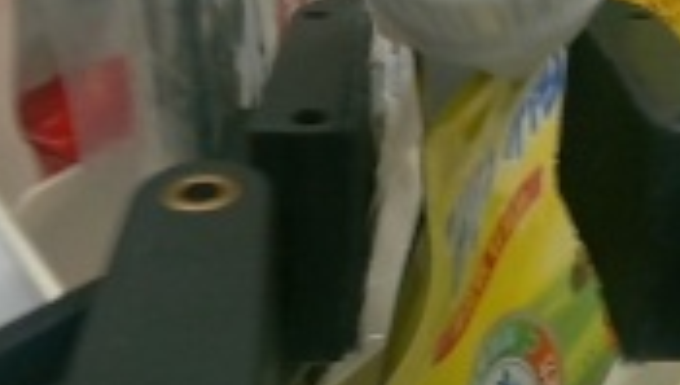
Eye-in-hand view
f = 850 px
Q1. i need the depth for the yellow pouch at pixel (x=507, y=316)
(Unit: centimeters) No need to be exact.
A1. 14 centimetres

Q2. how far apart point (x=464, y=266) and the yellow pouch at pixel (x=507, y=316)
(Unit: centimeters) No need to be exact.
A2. 2 centimetres

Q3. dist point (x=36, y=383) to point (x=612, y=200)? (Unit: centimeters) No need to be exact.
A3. 6 centimetres

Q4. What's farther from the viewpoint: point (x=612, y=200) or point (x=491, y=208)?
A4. point (x=491, y=208)

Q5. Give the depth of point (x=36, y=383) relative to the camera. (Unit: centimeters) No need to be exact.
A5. 7 centimetres

